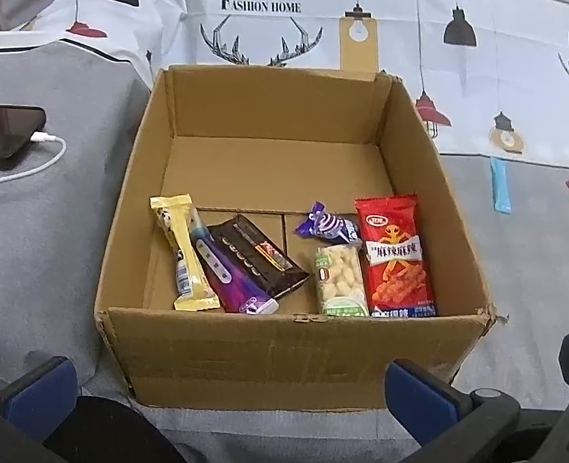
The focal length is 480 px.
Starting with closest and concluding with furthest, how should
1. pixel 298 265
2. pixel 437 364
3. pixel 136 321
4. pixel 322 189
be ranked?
pixel 136 321
pixel 437 364
pixel 298 265
pixel 322 189

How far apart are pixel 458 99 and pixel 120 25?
0.505m

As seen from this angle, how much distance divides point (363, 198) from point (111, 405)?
0.310 meters

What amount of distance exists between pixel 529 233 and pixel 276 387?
1.274ft

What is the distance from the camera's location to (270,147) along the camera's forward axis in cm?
58.2

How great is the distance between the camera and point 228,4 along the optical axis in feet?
2.171

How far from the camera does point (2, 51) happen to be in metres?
0.454

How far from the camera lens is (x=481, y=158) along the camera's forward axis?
0.643m

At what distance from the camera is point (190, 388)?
35.8 cm

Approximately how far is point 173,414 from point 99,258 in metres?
0.154

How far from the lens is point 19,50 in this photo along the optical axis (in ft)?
1.503

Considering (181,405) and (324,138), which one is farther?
(324,138)

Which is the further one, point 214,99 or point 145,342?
point 214,99

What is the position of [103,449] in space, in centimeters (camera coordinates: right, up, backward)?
(-14.1, -17.4, -32.9)

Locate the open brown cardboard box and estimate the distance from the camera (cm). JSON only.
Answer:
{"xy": [297, 357], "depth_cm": 32.7}

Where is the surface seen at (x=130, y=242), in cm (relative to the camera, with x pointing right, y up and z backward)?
(-12.6, -0.9, -37.7)

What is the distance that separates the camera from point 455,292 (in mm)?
374

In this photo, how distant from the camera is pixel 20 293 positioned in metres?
0.316
